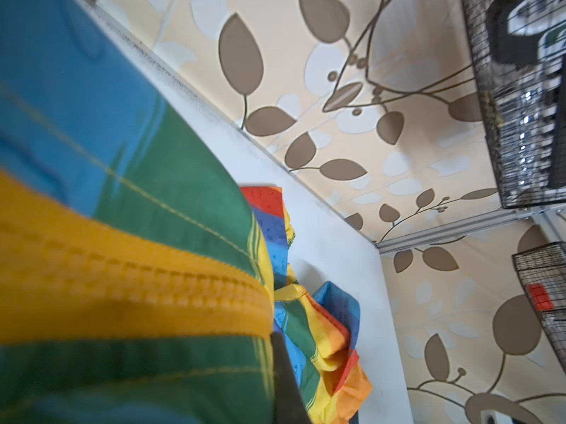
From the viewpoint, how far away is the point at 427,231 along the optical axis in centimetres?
82.6

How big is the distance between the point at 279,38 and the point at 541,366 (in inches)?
33.81

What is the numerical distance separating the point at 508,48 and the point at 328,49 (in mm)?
216

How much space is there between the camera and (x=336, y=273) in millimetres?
574

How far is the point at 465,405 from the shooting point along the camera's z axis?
0.64 m

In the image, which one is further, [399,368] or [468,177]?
[399,368]

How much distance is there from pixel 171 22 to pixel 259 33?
5.13 inches

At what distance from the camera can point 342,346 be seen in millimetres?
351

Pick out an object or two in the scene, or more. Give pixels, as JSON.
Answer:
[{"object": "orange zipper", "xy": [105, 290]}]

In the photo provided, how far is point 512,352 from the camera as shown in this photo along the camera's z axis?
63.2 centimetres

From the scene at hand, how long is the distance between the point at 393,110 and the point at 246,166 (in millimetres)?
291

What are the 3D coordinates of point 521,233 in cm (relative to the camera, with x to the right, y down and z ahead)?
(64.3, 5.6, 71.1)

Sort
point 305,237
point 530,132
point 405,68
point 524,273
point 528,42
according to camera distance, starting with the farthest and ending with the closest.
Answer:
point 524,273 → point 305,237 → point 405,68 → point 530,132 → point 528,42

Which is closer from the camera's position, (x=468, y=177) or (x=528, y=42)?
(x=528, y=42)

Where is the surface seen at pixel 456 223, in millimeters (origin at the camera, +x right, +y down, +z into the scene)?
(528, 35, 787)

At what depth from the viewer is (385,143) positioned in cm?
52.8

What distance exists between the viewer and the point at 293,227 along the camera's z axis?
49.7cm

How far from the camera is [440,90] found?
435 mm
